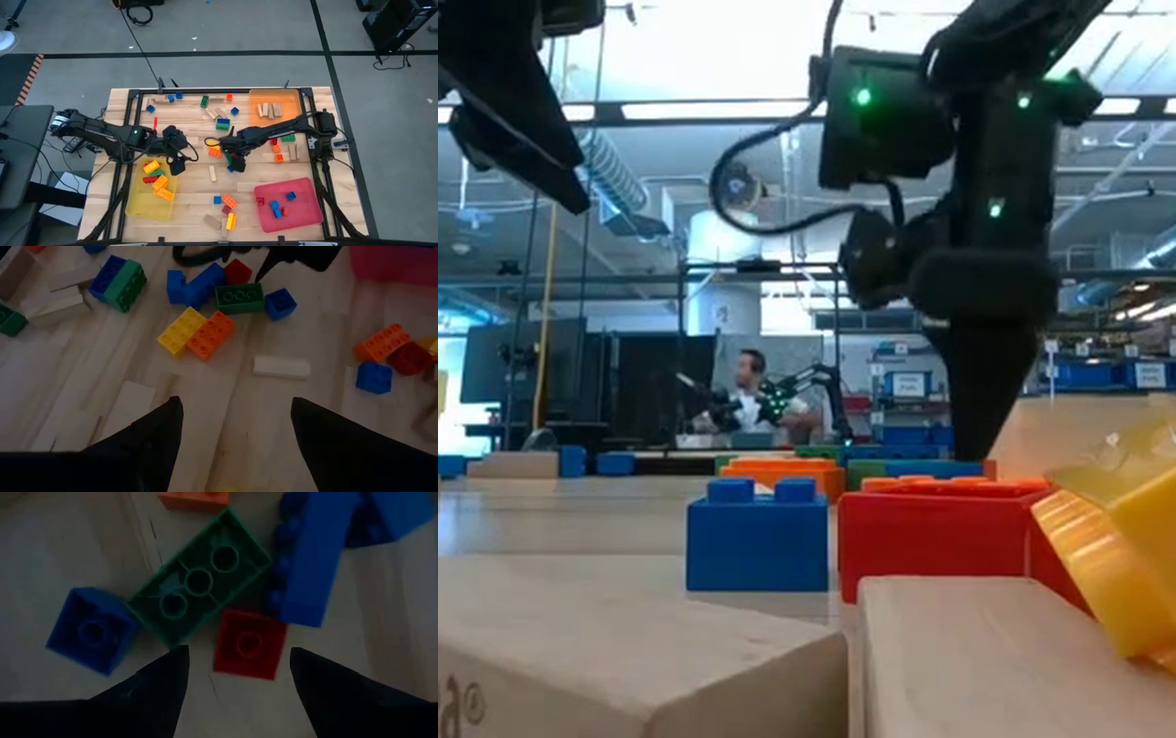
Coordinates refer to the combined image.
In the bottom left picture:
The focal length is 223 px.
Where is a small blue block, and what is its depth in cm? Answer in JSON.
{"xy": [90, 631], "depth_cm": 10.6}
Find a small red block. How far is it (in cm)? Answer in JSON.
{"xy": [249, 643], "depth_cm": 11.0}
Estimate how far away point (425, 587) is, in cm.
13.0
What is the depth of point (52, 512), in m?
0.11
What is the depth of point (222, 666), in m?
0.11
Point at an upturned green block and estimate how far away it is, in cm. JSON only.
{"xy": [199, 582], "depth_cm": 10.5}
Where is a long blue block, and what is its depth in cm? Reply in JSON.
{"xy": [311, 560], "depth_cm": 9.2}
